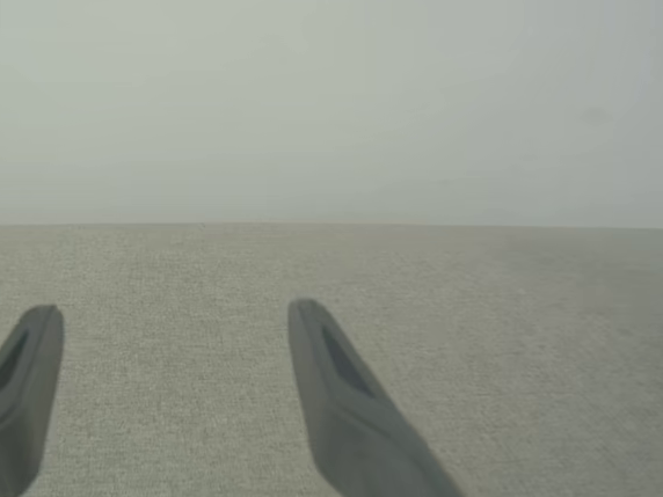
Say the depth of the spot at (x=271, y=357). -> About 312 mm.
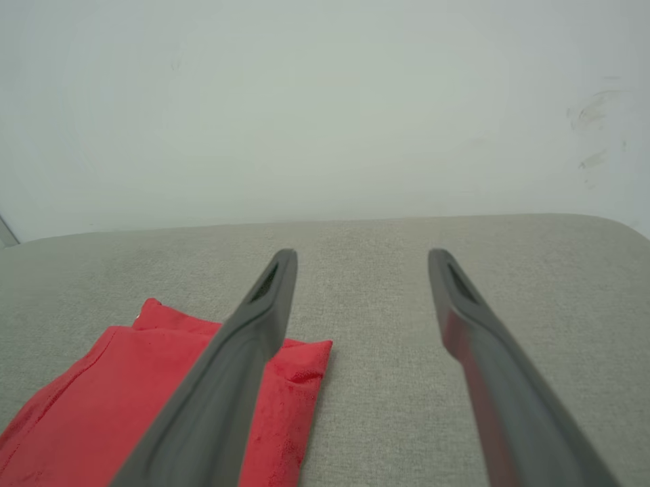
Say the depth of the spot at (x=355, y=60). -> About 559 mm.
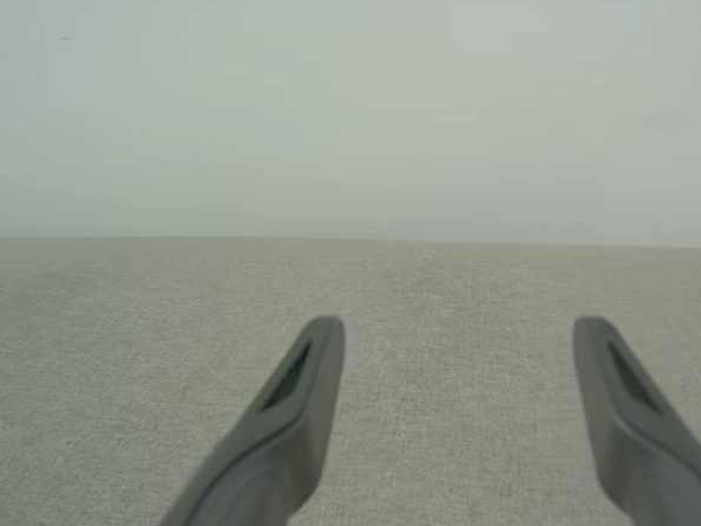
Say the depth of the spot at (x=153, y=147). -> About 744 mm.
